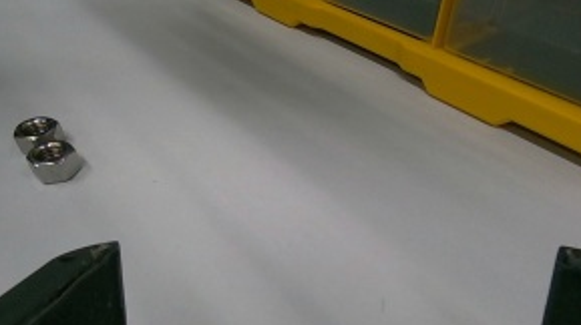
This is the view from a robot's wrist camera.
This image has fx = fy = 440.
The organizer located at (569, 59): which way does the nut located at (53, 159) have to move to get there, right or left?

right

Should the nut go down or up in the frame in order to reach the organizer located at (569, 59)?

up

Does the nut have a width below 46 millimetres? Answer yes or no.

Yes.

